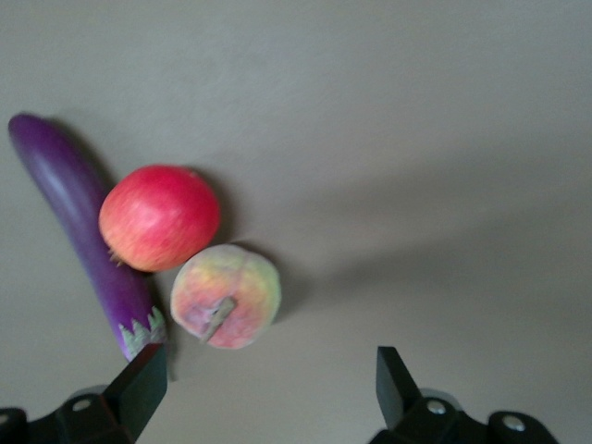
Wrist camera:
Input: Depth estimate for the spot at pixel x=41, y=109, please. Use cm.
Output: 28.9 centimetres
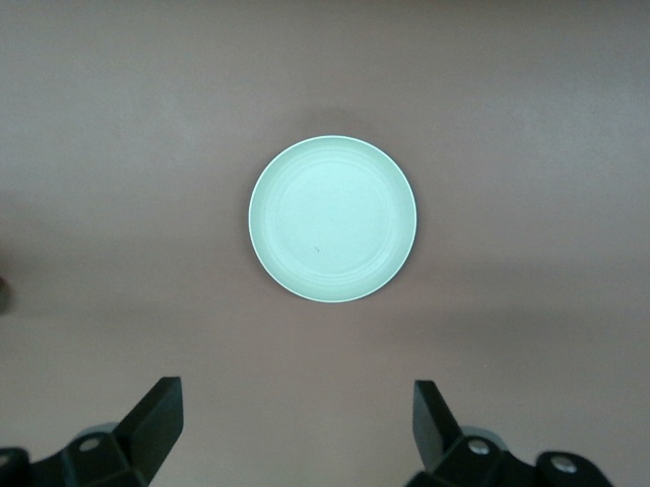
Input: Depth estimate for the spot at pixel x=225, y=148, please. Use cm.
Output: 54.1 centimetres
